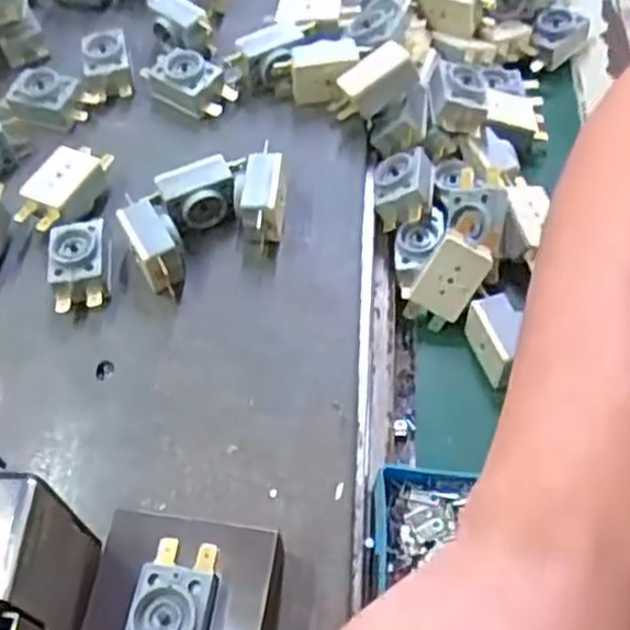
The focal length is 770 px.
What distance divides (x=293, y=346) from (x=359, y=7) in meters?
0.225

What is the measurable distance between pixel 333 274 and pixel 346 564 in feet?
0.470

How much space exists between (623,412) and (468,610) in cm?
7.6

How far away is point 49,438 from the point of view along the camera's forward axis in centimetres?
34.4

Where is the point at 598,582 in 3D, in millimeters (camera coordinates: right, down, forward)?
(76, 71, 207)

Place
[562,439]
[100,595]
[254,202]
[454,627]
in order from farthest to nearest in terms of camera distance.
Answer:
[254,202] → [100,595] → [562,439] → [454,627]

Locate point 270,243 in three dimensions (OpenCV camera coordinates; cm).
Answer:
(-2.3, -3.6, 39.4)

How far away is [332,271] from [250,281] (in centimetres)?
4.1

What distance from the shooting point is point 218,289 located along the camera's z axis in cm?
38.3

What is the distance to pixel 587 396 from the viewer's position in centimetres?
24.2

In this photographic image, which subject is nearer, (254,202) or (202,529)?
(202,529)

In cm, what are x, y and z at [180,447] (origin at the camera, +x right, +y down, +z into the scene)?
(-5.9, 5.8, 33.6)

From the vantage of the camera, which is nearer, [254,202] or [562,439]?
[562,439]

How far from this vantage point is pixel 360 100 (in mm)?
422

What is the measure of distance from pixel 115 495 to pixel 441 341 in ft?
0.587

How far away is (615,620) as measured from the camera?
20.5 centimetres

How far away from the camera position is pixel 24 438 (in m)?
0.347

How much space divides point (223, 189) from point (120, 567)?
7.57 inches

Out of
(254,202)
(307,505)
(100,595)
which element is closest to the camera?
(100,595)

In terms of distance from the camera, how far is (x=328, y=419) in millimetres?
343

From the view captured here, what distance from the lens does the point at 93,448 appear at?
339mm

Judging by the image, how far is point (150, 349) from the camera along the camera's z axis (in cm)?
36.4

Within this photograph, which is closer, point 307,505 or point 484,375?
point 307,505
